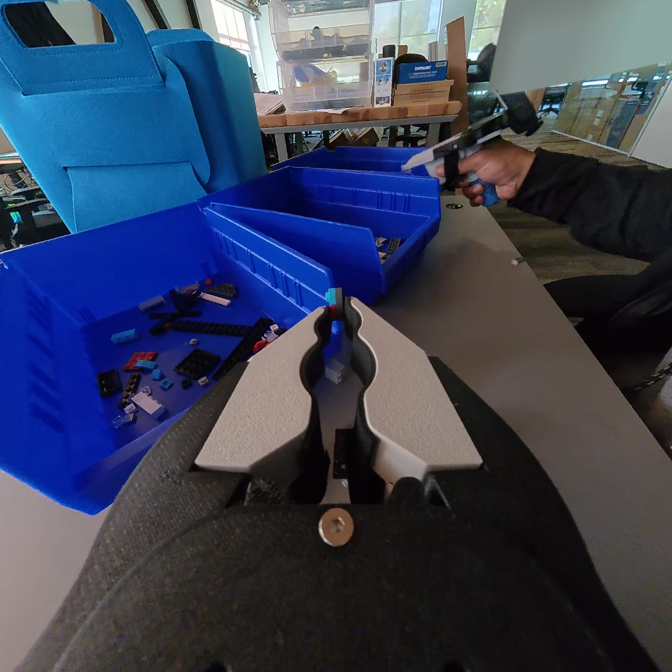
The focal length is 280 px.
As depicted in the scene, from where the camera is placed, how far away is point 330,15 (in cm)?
117.7

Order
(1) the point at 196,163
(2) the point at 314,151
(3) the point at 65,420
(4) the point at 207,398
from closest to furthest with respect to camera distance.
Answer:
1. (4) the point at 207,398
2. (3) the point at 65,420
3. (1) the point at 196,163
4. (2) the point at 314,151

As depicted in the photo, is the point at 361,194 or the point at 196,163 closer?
the point at 196,163

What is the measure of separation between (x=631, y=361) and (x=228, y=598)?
361mm

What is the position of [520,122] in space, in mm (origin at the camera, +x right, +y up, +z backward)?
(264, 305, -403)

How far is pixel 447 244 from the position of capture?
0.48m

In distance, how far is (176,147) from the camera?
40.5 centimetres

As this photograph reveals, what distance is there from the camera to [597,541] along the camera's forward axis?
0.555 ft

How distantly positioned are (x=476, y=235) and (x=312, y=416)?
1.734 ft

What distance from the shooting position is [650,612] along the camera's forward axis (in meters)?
0.15

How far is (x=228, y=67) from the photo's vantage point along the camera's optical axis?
0.42 meters

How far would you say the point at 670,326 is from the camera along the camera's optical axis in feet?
0.82

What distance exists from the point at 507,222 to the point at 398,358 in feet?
9.21

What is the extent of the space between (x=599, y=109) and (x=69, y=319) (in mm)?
6433

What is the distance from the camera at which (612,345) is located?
0.922 feet

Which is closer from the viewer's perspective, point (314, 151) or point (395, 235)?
point (395, 235)

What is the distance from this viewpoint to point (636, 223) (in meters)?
0.38

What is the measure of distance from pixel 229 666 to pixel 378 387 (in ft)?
0.20

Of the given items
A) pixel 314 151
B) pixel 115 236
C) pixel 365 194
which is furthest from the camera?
pixel 314 151

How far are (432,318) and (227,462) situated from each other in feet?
1.01

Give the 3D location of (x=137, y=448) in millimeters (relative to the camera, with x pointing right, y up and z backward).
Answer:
(-123, -70, -177)

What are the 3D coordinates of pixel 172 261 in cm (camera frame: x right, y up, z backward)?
(-22.5, 10.3, -39.3)

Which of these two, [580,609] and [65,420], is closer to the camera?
[580,609]
